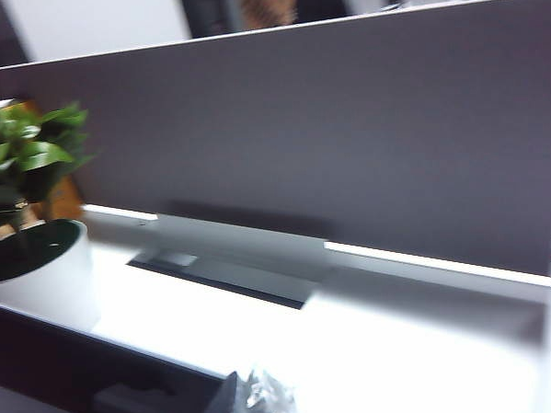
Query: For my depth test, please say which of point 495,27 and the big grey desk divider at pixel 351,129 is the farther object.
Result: The big grey desk divider at pixel 351,129.
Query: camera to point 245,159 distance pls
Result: 67.3 cm.
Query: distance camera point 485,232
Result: 53.1 cm.
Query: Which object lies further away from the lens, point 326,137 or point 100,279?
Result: Point 100,279.
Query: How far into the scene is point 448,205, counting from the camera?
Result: 53.8 cm.
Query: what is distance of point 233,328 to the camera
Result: 56.6 cm.
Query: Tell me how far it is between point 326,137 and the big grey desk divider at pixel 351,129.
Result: 4.1 cm.
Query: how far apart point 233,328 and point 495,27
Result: 46.8 cm.
